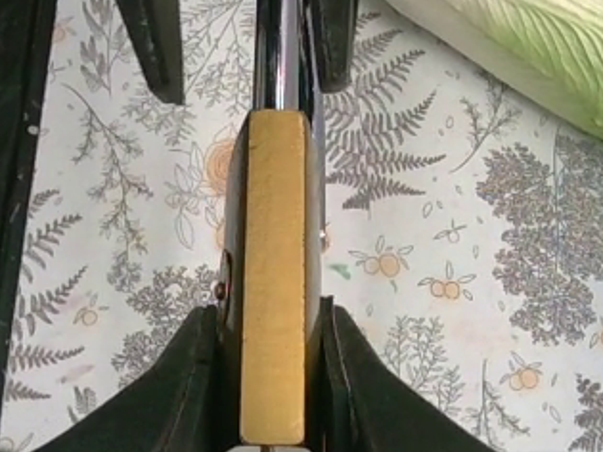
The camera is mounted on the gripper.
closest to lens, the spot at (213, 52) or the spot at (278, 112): the spot at (278, 112)
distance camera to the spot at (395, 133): 445 millimetres
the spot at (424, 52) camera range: 467 millimetres
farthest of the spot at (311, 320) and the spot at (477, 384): the spot at (477, 384)
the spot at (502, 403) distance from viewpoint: 394 millimetres
